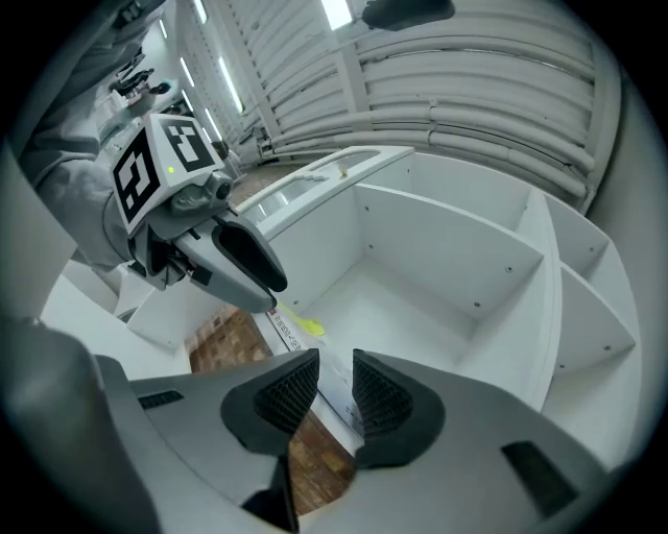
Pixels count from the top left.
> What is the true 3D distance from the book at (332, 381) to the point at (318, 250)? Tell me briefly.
Just about 288 mm.
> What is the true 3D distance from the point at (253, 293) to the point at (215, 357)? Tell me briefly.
Just about 641 mm.
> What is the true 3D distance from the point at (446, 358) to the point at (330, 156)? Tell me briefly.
Just about 737 mm.
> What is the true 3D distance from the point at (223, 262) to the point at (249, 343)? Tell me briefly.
Just about 525 mm.
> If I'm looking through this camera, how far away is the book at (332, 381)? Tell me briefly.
Depth: 129 mm.
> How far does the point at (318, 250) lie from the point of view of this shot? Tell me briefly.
It's 372 mm away.
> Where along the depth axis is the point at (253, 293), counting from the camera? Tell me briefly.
It's 114 mm away.
